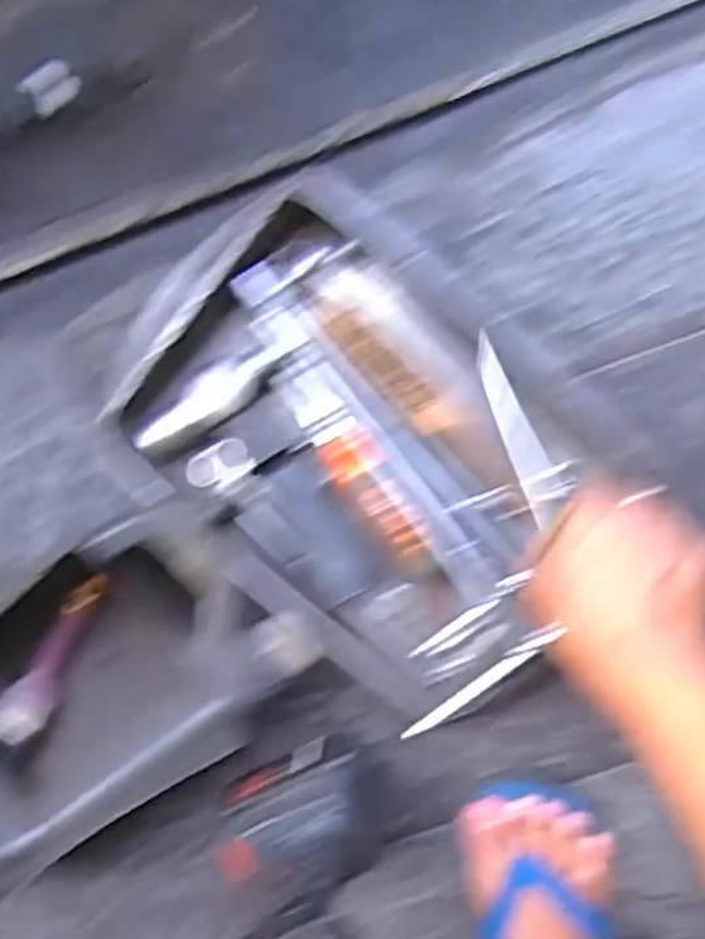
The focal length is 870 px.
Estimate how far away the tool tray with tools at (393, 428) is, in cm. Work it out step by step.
Edges: (145, 300), (543, 648)
Physical span ≈ 37.4 cm
Apparent span = sqrt((543 - 145)^2 + (648 - 300)^2) = 529 px
Distance = focal length * physical span / apparent span = 870 * 37.4 / 529 = 61.5 cm
